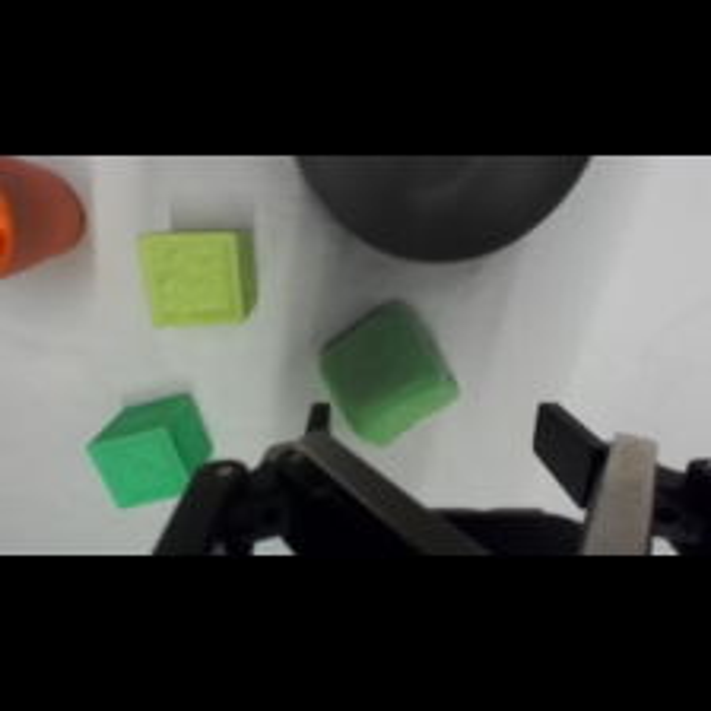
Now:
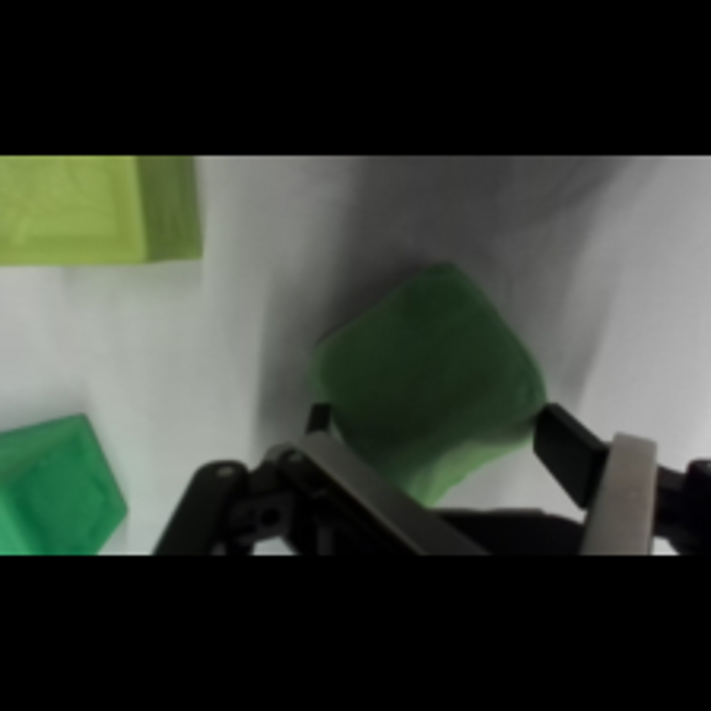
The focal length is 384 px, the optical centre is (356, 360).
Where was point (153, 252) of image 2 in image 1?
[245, 315]
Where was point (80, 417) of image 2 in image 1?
[187, 395]
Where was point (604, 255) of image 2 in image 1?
[490, 297]
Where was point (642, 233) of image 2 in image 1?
[512, 284]
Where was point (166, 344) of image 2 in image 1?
[236, 352]
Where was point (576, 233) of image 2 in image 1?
[472, 285]
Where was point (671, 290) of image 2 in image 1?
[532, 316]
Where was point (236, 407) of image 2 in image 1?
[276, 388]
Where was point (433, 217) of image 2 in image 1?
[388, 279]
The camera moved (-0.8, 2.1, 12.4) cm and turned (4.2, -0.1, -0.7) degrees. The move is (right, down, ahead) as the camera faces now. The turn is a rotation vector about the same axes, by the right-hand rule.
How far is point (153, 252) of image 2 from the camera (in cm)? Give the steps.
Same point in image 1: (245, 315)
Lens distortion: small
With the camera's turn undone = (245, 315) rotated by (-4.2, 0.1, 0.7) degrees = (247, 342)
Shift in x = 247 - 153 = 94 px
Pixels from centre = 247 - 356 = -109 px
Depth = (focal length * move right - pixels from centre * move ahead) / shift = (384 * (-0.8) - (-109) * 12.4) / 94 = (-307.2 - (-1351.6)) / 94 = 1044.4 / 94 = 11.1 cm
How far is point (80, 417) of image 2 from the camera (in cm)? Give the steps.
Same point in image 1: (187, 395)
Lens distortion: small
With the camera's turn undone = (187, 395) rotated by (-4.2, 0.1, 0.7) degrees = (186, 421)
Shift in x = 186 - 80 = 106 px
Pixels from centre = 186 - 356 = -170 px
Depth = (focal length * move right - pixels from centre * move ahead) / shift = (384 * (-0.8) - (-170) * 12.4) / 106 = (-307.2 - (-2108)) / 106 = 1800.8 / 106 = 17.0 cm
